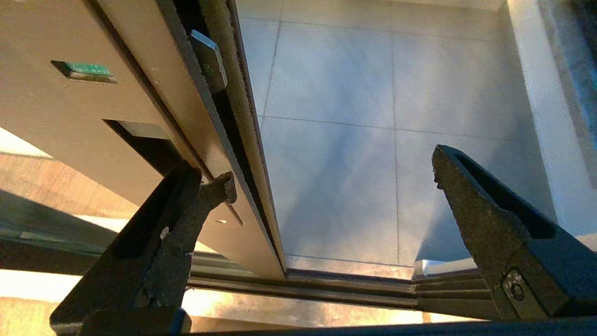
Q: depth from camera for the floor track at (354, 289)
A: 112 cm
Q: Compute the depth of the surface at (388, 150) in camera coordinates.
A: 136 cm
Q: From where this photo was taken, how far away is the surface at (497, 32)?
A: 159 cm
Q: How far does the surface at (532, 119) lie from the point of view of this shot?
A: 141 cm
